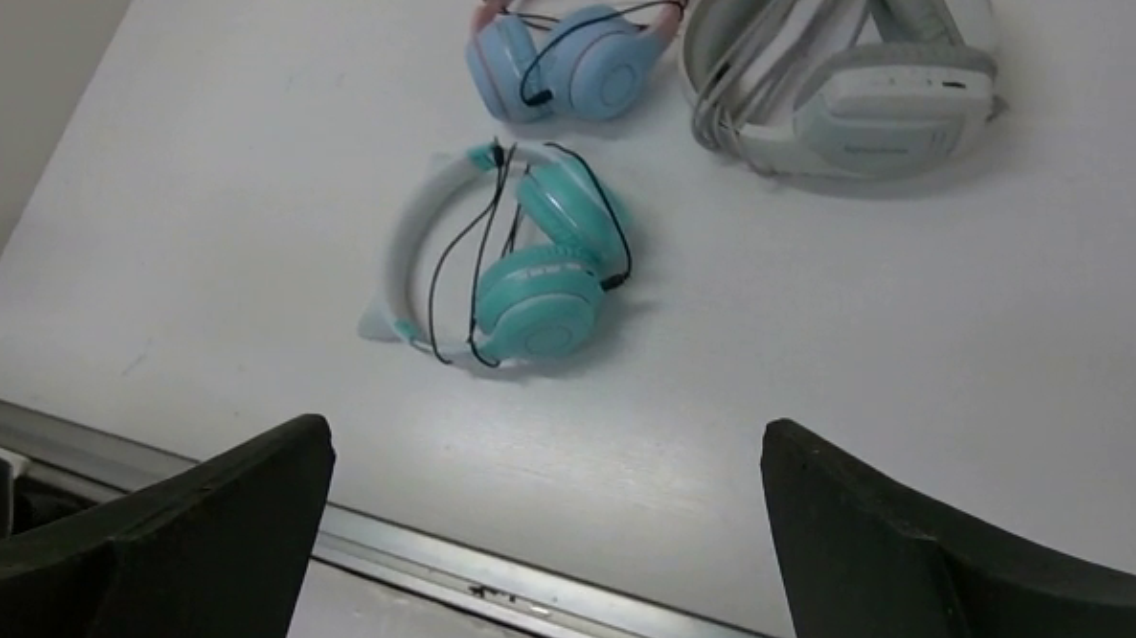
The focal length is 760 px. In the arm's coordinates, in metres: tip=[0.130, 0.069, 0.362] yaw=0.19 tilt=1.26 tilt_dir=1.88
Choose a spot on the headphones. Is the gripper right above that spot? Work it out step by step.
Headphones: pixel (886, 110)
Spot straight below the gripper: (761, 562)
Offset right in the image ≈ 0.103 m
Offset up in the image ≈ 0.248 m
Image right, in the arm's axes = (cos(yaw), sin(yaw)) = (cos(0.19), sin(0.19)) = (0.982, 0.189)
Image up, in the arm's axes = (-sin(yaw), cos(yaw)) = (-0.189, 0.982)
Move = offset right · image right + offset up · image up = 0.103 · (0.982, 0.189) + 0.248 · (-0.189, 0.982) = (0.054, 0.263) m
Goal = tip + move = (0.130, 0.069) + (0.054, 0.263) = (0.184, 0.332) m
Length of the move = √(0.054² + 0.263²) = 0.268 m
Lined up (within 0.02 m)? 0.268 ≥ 0.02, so no
